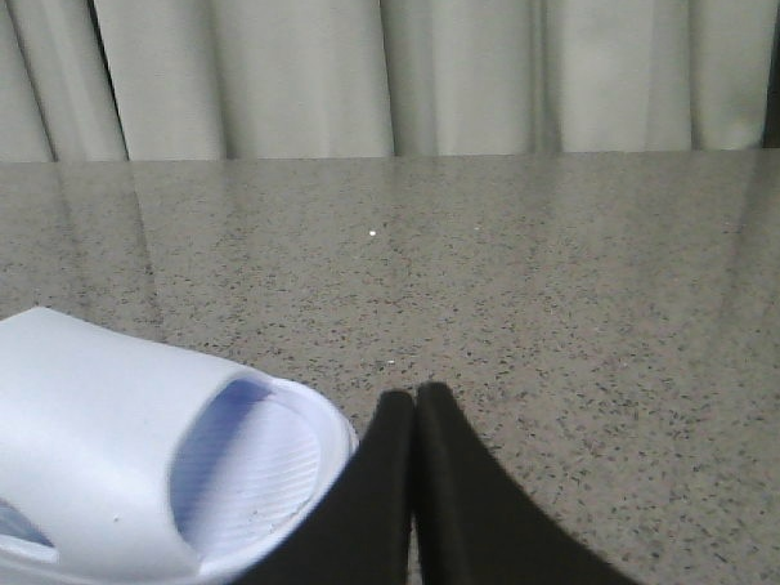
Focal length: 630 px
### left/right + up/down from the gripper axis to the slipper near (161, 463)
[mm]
Move 71 mm left and 44 mm down.

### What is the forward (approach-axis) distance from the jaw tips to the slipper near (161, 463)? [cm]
Looks like 4.9 cm.

